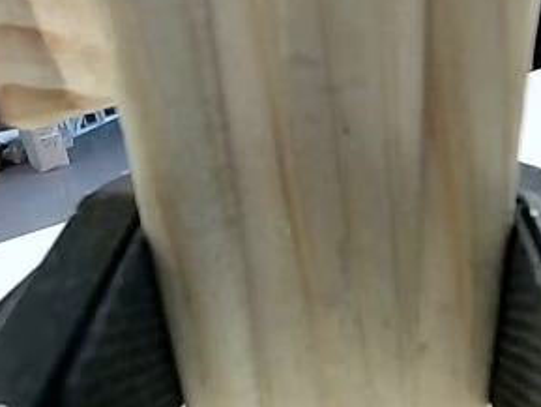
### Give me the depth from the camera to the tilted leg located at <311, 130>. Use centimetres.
Roughly 6.1 cm.

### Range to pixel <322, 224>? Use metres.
Roughly 0.066 m.

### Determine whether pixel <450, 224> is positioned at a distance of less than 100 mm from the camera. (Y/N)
Y.

